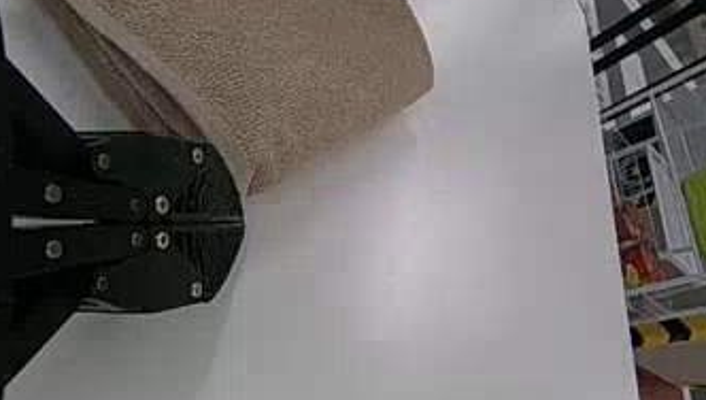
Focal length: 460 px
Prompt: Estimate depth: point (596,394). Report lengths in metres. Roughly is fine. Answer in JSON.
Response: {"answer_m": 0.34}

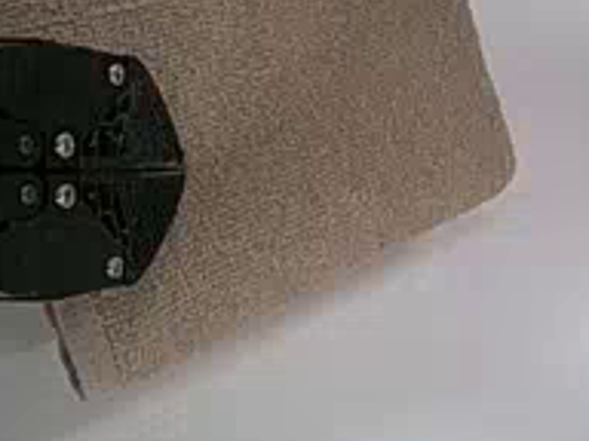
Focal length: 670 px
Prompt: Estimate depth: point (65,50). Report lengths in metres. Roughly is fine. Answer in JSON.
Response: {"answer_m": 0.17}

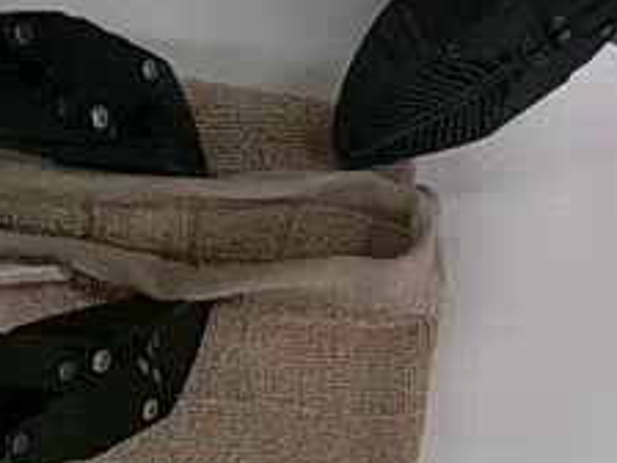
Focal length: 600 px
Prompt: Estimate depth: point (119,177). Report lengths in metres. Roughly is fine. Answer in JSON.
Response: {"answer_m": 0.19}

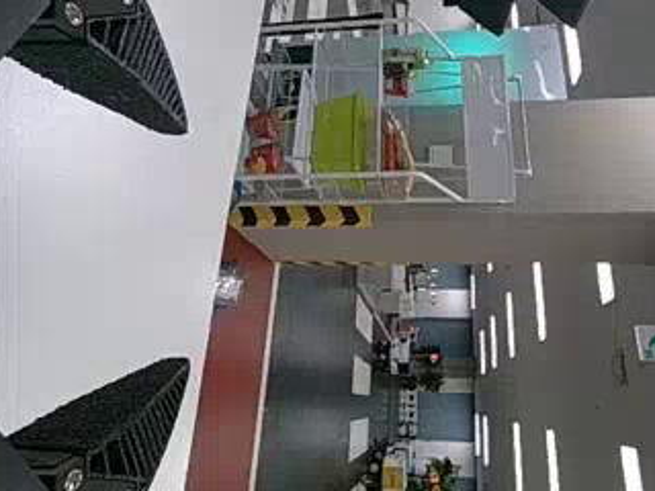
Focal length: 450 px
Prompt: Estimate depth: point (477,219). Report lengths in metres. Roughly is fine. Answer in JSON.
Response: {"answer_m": 2.29}

